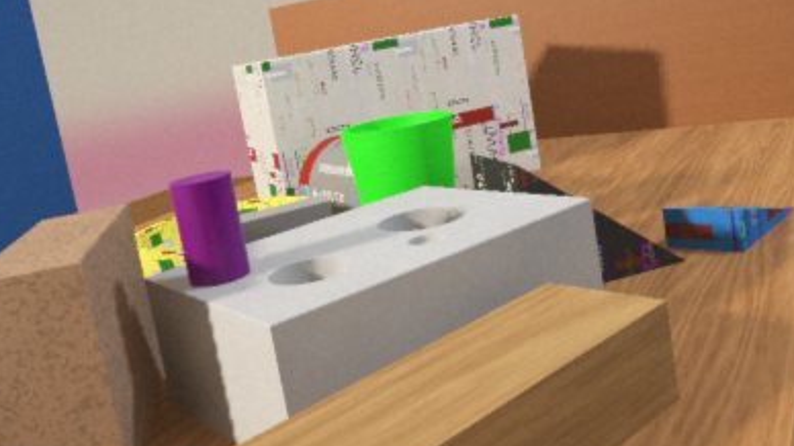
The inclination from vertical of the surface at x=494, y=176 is 0 deg.
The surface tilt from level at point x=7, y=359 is 90 deg.
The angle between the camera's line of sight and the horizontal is 13 deg.
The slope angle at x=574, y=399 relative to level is 90 deg.
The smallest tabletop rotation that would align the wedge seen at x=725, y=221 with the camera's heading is 44 deg.
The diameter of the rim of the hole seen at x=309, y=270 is 1.3 inches.
